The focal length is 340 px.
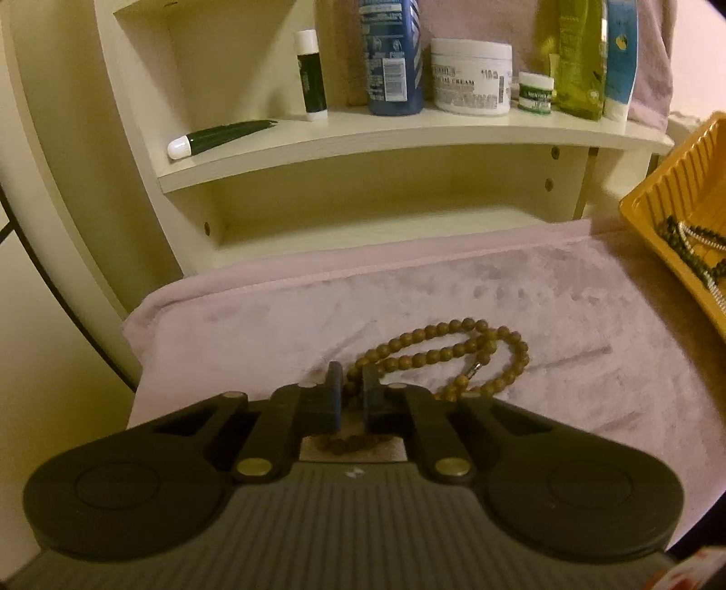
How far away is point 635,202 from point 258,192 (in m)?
0.348

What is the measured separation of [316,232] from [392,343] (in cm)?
14.8

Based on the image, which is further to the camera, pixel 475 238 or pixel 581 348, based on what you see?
pixel 475 238

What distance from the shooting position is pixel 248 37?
20.1 centimetres

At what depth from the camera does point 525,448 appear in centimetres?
6.1

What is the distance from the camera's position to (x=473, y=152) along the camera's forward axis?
0.968 ft

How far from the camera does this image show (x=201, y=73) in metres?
0.212

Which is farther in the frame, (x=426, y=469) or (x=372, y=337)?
(x=372, y=337)

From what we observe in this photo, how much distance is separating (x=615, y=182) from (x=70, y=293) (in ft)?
2.232

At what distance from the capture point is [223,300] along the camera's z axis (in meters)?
0.223

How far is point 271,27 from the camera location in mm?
198

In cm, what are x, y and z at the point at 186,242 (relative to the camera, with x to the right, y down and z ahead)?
(-12.7, -3.6, 22.8)

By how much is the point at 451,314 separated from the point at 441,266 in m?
0.046

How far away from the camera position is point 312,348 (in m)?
0.190

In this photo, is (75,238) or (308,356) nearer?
(308,356)

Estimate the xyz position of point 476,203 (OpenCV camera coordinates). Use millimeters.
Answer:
(118, -85, 307)

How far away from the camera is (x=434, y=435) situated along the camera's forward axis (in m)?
0.073

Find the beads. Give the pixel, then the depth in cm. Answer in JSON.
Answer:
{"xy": [458, 351], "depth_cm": 17.6}
